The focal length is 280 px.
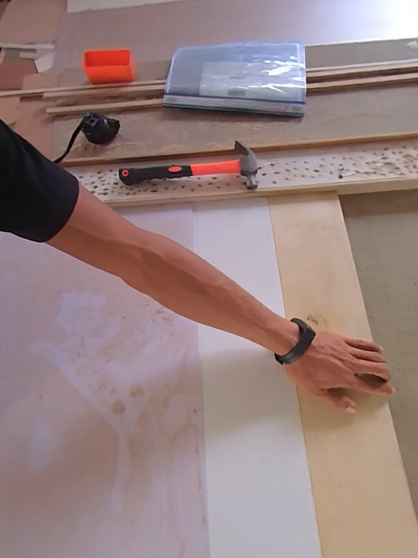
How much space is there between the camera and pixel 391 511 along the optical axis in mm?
370

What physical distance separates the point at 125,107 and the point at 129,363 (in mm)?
561

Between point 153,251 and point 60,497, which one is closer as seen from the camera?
point 153,251

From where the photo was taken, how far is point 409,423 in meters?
0.427

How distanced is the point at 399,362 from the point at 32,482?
0.592 meters

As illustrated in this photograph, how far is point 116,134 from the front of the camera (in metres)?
0.612

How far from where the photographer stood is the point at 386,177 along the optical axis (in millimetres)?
549

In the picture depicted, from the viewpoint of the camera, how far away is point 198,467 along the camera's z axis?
0.402m

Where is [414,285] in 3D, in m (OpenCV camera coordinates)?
(0.365, 0.011, 0.498)

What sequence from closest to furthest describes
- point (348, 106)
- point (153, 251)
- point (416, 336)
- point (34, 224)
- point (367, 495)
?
point (34, 224)
point (153, 251)
point (367, 495)
point (416, 336)
point (348, 106)

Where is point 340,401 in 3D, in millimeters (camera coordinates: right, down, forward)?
(190, 177, 405)

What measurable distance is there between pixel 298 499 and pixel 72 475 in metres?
0.320

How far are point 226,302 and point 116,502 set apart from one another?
1.054 ft

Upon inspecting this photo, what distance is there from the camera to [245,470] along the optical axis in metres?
0.397

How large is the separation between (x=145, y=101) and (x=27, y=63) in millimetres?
1766

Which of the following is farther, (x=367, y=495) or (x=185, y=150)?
(x=185, y=150)

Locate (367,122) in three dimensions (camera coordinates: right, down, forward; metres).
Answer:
(0.355, -0.350, 0.629)

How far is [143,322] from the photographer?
469mm

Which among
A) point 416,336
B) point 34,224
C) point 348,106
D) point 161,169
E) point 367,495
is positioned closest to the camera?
point 34,224

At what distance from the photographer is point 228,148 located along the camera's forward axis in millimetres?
573

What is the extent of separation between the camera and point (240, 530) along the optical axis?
37.4 cm

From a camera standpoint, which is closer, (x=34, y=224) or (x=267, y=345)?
(x=34, y=224)

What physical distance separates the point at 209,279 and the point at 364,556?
0.413 meters
